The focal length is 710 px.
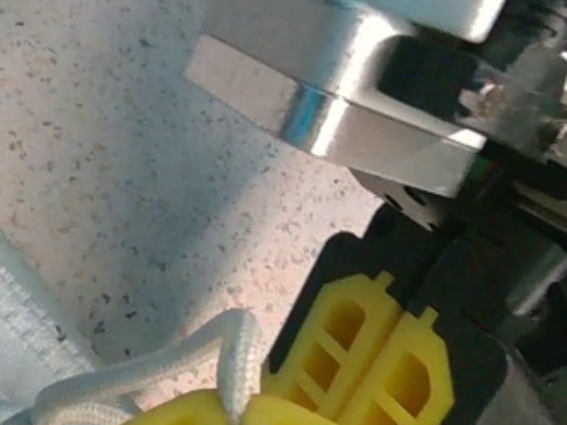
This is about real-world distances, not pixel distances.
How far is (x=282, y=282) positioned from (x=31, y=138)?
107mm

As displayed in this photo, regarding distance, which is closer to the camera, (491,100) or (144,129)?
(491,100)

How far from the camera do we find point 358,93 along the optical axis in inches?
3.79

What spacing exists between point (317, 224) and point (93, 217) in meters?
0.099

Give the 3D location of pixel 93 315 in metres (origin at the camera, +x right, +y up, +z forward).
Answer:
(-0.059, -0.032, 0.219)

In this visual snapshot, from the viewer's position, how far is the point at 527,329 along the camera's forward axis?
0.443ft

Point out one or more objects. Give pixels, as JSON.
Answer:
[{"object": "lace strand", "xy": [228, 358]}]

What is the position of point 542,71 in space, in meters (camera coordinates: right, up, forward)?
(0.037, 0.020, 0.104)

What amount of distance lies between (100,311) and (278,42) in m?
0.141

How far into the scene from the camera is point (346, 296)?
0.519ft

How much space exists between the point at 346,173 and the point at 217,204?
7.4 centimetres

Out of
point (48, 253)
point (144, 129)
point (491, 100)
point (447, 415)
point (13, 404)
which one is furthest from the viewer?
point (144, 129)

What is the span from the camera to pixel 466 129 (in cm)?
10.9

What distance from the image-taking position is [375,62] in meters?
0.096

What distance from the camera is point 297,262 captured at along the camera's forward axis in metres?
0.279

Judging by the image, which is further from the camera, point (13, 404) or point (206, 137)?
point (206, 137)

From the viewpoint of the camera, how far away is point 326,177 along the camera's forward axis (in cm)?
30.4

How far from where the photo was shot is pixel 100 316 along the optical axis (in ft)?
0.722
